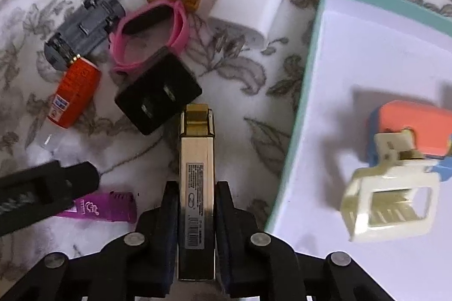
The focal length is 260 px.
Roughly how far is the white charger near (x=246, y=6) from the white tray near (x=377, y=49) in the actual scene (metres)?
About 0.096 m.

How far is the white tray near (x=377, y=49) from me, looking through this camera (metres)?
Looks like 0.145 m.

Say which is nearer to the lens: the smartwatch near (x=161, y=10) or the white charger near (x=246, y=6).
The closer one is the white charger.

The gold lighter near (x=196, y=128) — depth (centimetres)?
Looks like 12.4 cm.

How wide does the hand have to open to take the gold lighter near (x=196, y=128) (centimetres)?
Approximately 1.4 cm.

